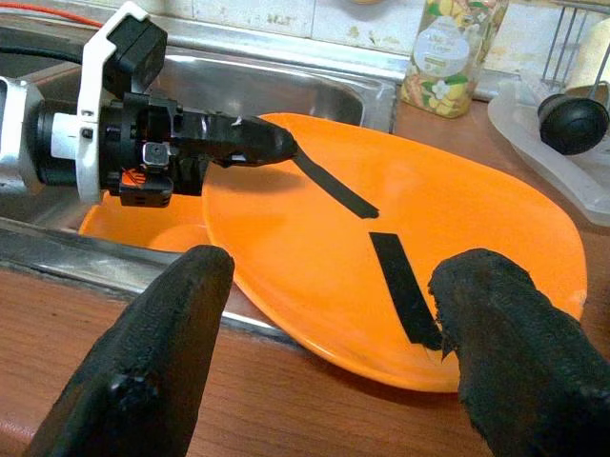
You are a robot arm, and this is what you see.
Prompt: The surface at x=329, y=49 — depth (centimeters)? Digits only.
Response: 54.4

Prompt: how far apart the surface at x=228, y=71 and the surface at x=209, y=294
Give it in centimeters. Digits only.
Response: 49.6

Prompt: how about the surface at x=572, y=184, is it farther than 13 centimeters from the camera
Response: Yes.

